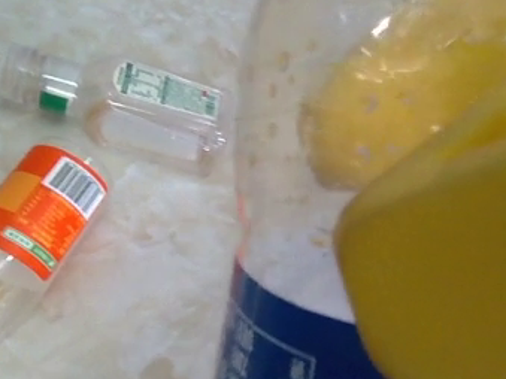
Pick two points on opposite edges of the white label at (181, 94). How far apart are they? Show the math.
Real span ≈ 7.7 cm
Opposite edges: (114, 74), (219, 105)
Span in the image = √((219 − 114)² + (105 − 74)²) = 109 px
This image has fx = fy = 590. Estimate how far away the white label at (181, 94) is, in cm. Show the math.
Depth = focal length × real span ÷ span in the image = 590 × 7.7 ÷ 109 = 41.7 cm
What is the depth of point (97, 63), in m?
0.42
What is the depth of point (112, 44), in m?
0.50
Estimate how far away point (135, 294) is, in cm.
41.7
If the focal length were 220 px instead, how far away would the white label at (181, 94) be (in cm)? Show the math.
Depth = focal length × real span ÷ span in the image = 220 × 7.7 ÷ 109 = 15.5 cm
